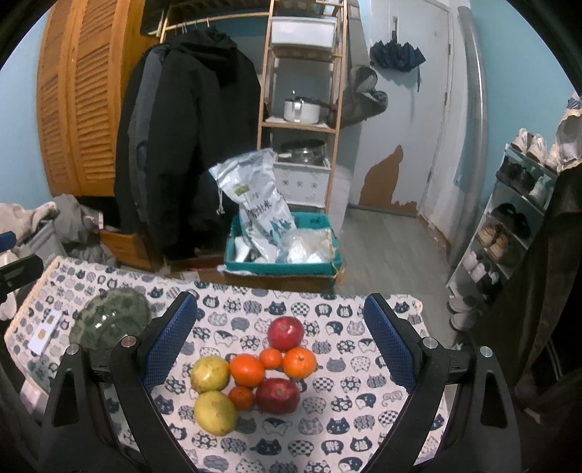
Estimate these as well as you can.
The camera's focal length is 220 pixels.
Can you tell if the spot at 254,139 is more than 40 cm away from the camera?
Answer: yes
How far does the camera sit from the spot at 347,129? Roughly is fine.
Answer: Roughly 99 cm from the viewpoint.
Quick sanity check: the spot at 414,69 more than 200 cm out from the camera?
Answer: no
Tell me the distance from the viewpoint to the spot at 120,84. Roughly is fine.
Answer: Depth: 50 cm.
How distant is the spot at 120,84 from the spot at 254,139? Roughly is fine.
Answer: About 58 cm apart.
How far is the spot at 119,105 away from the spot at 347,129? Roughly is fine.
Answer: Looks like 102 cm.
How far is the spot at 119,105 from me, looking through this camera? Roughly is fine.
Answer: 55 cm, roughly.
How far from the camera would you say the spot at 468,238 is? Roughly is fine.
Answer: Close to 107 cm.
